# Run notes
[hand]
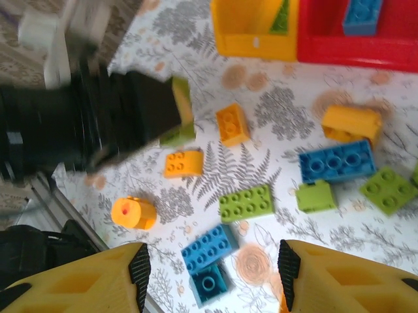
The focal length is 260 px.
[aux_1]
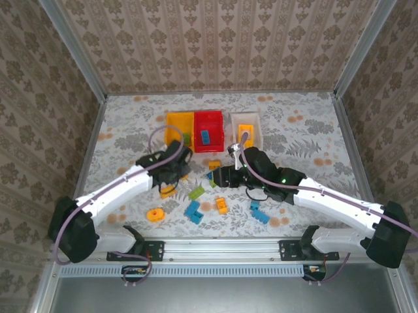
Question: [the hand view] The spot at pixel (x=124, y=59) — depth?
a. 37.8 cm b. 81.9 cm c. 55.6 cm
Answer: c.

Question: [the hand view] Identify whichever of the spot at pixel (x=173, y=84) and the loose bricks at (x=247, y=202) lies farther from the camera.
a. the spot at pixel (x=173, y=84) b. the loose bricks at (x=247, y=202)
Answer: b.

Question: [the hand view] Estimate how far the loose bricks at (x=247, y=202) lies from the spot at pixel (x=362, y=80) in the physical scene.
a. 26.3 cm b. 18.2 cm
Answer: b.

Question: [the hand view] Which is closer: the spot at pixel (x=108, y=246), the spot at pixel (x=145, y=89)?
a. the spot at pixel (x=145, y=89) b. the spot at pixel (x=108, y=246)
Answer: a.

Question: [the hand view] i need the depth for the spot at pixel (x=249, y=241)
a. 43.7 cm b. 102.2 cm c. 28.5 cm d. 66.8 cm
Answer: c.

